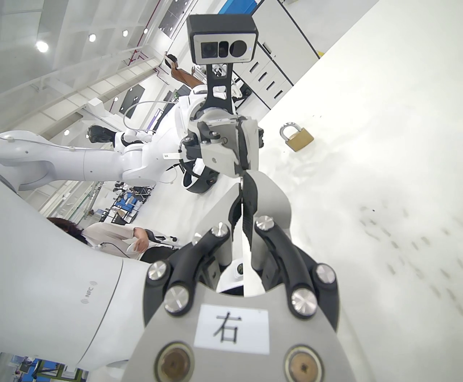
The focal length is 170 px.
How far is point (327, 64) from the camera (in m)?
0.41
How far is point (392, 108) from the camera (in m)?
0.22
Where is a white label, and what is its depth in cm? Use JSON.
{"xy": [224, 328], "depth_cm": 5.0}
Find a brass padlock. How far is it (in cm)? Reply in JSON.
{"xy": [299, 139], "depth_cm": 32.4}
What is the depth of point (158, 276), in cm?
6.8
